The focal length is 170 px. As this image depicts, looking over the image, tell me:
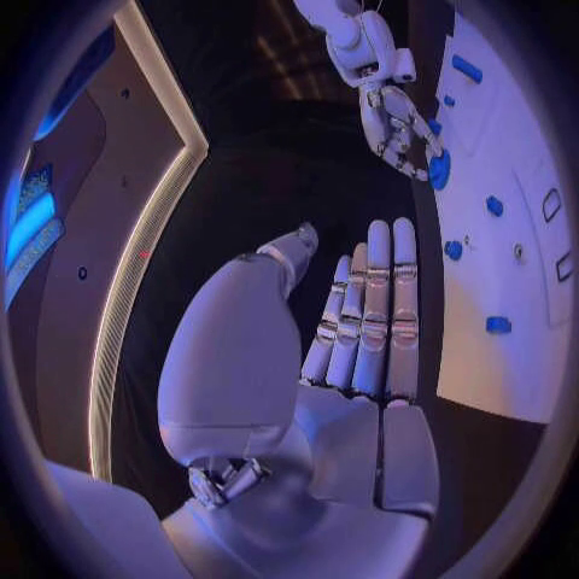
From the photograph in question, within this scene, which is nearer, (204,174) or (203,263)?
(203,263)

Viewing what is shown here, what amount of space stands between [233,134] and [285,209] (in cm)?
102.3

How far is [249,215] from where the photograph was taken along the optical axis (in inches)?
32.37

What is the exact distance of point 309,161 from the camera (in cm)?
84.0

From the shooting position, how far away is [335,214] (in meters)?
0.703

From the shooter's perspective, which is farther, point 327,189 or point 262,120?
point 262,120

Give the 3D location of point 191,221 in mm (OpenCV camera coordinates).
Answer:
(-685, -371, 934)

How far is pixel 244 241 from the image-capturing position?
2.553 ft

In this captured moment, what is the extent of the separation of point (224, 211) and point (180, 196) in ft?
2.016

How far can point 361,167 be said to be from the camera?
738 millimetres

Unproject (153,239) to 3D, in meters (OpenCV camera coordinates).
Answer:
(-1.025, -0.298, 0.914)

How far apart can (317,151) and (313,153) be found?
0.034 m

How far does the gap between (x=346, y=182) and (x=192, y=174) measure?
1.297 m

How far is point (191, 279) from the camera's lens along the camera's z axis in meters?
0.789

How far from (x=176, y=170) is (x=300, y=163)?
1.098m

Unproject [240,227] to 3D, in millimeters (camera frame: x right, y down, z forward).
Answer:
(-275, -265, 809)

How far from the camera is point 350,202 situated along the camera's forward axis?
2.298 feet

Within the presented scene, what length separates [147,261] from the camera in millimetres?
886

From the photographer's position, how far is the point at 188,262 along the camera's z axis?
0.828 meters

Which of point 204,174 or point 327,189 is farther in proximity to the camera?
point 204,174

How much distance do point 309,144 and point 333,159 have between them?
21.9cm
